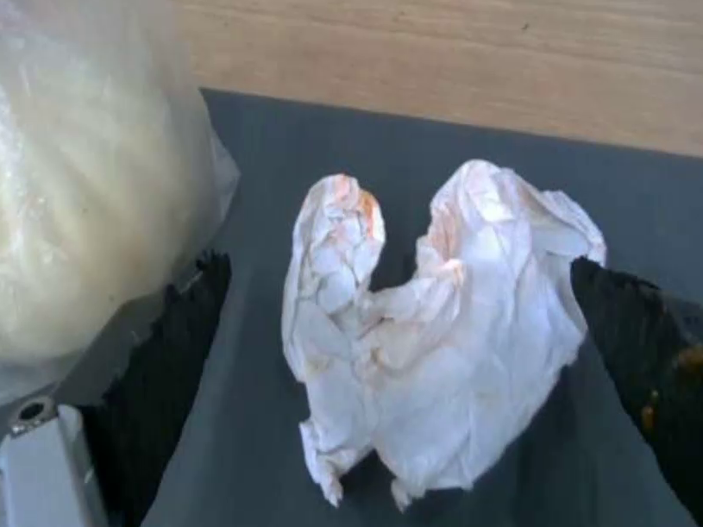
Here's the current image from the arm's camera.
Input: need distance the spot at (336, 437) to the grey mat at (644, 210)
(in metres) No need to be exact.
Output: 0.11 m
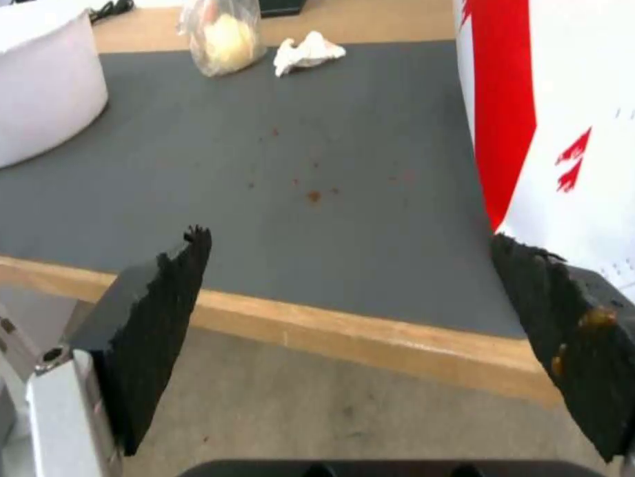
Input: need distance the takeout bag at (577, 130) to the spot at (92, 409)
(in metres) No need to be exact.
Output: 0.18 m
